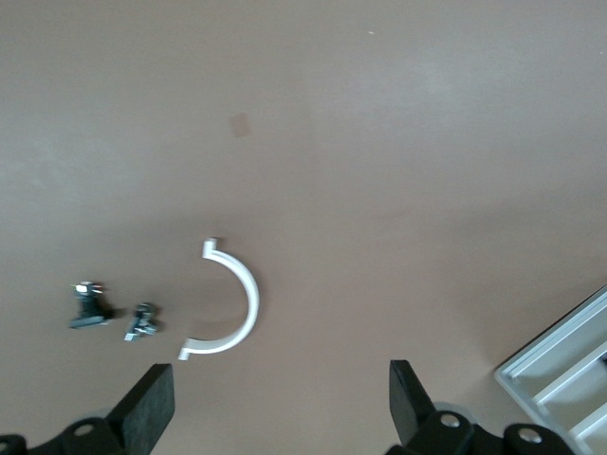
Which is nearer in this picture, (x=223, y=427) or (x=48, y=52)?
(x=48, y=52)

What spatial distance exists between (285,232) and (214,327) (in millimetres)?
188

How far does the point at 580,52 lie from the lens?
1.651ft

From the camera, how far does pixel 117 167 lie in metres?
0.515

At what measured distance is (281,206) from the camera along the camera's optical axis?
1.755 ft

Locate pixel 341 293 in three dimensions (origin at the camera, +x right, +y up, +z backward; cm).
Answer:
(5.5, -9.5, -56.7)

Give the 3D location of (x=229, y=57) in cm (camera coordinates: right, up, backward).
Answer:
(-10.2, 23.3, -48.9)

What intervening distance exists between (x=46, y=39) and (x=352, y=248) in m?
0.498

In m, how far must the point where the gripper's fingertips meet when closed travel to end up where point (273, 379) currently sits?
0.467

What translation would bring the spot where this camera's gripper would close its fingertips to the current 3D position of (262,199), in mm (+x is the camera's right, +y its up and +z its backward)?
(-53, 109, -368)

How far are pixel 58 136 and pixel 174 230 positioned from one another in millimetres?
200

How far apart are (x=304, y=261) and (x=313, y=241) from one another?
1.31 inches

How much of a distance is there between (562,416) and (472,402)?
14.0 centimetres

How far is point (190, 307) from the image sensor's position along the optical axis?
22.17 inches

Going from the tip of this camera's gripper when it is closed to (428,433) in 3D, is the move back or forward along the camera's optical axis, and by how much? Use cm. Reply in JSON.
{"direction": "back", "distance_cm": 6.5}

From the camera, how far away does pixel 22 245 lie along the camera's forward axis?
1.750ft

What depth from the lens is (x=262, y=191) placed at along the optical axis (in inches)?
20.85

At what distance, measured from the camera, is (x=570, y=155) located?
53.3cm

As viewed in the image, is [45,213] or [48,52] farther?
[45,213]

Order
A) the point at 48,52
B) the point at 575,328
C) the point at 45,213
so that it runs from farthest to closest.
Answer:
the point at 575,328
the point at 45,213
the point at 48,52

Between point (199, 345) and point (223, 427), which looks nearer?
point (199, 345)

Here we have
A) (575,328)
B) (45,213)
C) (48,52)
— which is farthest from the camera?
(575,328)

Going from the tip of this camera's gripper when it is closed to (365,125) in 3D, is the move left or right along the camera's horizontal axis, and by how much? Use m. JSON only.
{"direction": "right", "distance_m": 0.093}

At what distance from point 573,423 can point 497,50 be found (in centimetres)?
51.3

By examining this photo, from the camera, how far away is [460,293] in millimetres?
574

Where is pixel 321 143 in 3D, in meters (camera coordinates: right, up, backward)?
(0.021, 0.124, -0.518)

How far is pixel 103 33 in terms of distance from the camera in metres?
0.477
